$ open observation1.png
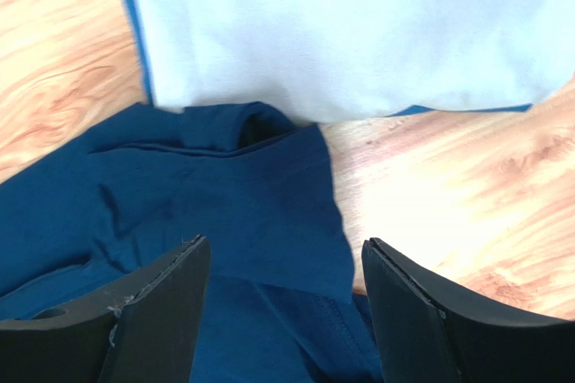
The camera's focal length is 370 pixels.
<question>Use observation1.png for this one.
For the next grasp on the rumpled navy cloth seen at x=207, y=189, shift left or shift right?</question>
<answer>The answer is left.</answer>
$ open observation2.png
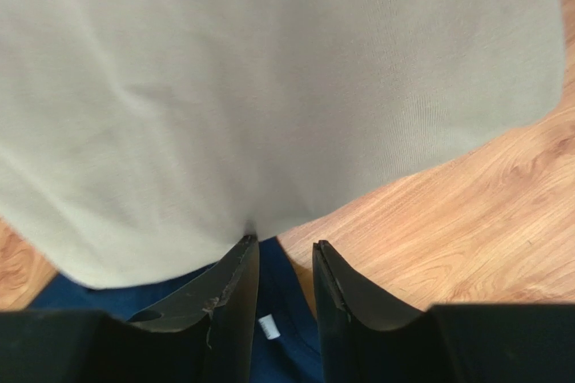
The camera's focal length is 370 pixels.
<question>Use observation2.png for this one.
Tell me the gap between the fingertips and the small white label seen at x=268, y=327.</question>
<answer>11.3 cm, roughly.</answer>
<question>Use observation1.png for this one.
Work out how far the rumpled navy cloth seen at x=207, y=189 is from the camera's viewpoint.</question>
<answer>I'd estimate 24.8 cm.</answer>
